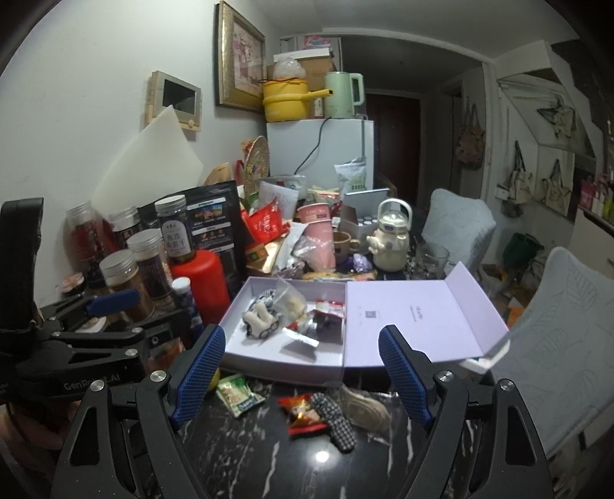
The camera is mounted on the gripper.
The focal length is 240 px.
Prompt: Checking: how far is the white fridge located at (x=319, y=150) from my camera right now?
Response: 1015 mm

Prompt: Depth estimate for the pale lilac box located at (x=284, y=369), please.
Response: 330 mm

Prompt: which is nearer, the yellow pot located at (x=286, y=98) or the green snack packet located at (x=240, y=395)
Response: the green snack packet

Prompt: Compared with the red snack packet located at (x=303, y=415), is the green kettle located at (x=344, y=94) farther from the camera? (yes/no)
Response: yes

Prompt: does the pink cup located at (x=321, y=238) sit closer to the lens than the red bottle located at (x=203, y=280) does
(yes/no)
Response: no

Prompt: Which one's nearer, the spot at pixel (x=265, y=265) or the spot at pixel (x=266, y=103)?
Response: the spot at pixel (x=265, y=265)

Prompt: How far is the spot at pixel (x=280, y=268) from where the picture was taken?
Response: 560 mm

